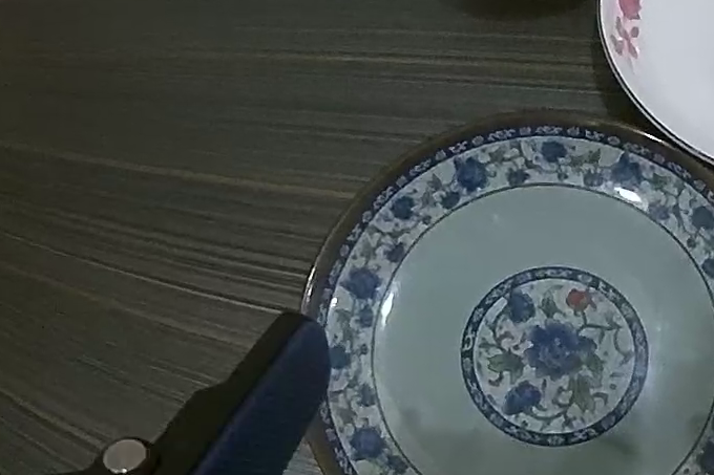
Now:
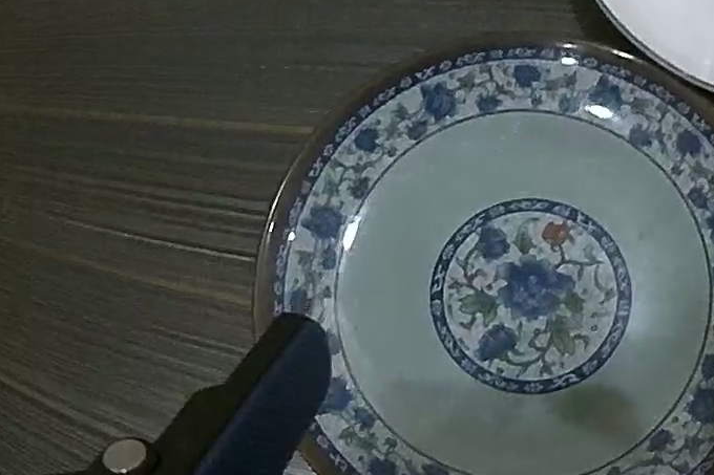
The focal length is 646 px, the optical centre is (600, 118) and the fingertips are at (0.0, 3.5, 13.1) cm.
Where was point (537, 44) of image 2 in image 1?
[563, 122]
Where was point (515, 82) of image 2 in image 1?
[542, 157]
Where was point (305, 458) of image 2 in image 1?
out of view
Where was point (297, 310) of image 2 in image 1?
[336, 364]
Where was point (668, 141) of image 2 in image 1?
[684, 215]
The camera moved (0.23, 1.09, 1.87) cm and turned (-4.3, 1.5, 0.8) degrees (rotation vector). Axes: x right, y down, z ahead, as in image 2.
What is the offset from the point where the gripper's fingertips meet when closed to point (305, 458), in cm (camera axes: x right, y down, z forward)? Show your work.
In image 1: out of view, so can't triangulate
Depth by eye: about 18.2 cm
Right of the camera: about -10.2 cm
Down from the camera: about 11.7 cm
Offset = (right, down, depth) - fingertips = (-10.2, 11.7, 18.2) - (0.0, 3.5, 13.1) = (-10.2, 8.2, 5.1) cm
Between the fingers? no
